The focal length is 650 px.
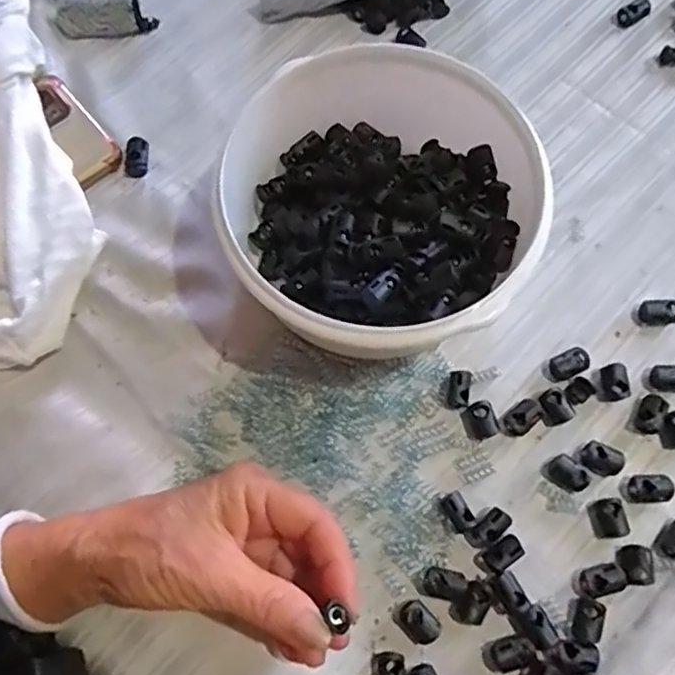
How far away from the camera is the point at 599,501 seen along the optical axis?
0.341 meters

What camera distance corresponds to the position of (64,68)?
440 millimetres

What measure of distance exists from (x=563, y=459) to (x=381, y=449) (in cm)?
9.5

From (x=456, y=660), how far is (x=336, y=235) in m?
0.222

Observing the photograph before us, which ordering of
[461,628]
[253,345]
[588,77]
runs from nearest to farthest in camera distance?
[461,628], [253,345], [588,77]

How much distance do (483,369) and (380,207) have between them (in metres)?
0.106

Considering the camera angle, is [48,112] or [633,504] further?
[48,112]

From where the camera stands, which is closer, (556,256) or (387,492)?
(387,492)

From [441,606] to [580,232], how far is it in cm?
22.8

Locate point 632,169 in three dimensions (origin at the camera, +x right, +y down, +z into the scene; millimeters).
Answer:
(181, -103, 403)

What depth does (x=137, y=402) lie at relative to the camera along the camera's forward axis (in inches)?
14.26

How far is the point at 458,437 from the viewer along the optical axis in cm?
35.2

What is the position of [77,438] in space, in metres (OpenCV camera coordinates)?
(-0.142, 0.055, 0.350)

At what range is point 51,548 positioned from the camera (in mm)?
279

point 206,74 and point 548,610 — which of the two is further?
point 206,74

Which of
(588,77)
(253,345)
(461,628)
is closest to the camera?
(461,628)

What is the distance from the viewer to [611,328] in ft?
1.222

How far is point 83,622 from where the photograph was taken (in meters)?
0.322

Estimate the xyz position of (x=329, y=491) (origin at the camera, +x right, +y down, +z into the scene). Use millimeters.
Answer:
(-4, 82, 343)

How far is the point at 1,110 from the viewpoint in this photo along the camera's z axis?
37.0 centimetres

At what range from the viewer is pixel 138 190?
40.6 cm

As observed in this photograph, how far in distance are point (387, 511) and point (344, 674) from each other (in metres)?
0.080

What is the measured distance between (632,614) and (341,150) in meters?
0.290
